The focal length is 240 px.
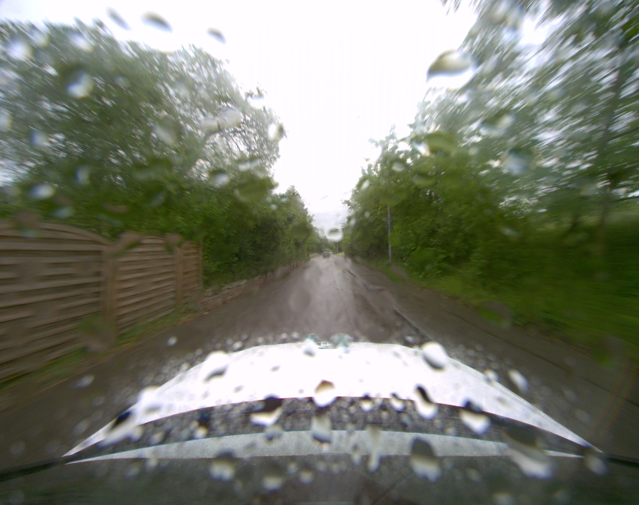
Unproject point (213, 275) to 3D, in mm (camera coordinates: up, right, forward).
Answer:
(-728, -3410, 7349)

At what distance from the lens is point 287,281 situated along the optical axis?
533 inches

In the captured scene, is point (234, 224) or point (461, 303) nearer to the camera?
point (461, 303)

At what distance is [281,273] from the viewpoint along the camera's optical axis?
16085 millimetres

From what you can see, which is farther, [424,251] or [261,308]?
[424,251]

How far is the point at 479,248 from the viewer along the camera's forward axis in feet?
18.4

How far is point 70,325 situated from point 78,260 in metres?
0.93

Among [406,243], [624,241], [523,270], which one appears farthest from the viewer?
[406,243]

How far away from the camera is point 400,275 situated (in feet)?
36.2

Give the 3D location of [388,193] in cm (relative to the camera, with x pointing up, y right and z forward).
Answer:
(254, 288, 1066)

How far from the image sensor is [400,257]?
13258mm

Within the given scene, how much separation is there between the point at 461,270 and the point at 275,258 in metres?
8.94

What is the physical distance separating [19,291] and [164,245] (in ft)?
8.44

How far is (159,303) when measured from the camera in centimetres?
529

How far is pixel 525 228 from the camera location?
548cm

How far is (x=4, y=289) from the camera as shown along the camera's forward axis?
2684 millimetres

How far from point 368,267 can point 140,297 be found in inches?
672

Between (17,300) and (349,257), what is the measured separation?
115 feet

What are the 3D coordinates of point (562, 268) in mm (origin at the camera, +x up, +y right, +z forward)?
(-306, 4324, 4332)

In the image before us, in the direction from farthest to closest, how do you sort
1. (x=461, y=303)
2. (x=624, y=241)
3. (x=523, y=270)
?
1. (x=461, y=303)
2. (x=523, y=270)
3. (x=624, y=241)

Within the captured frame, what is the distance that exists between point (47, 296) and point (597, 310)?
7432 mm

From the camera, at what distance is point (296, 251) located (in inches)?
932
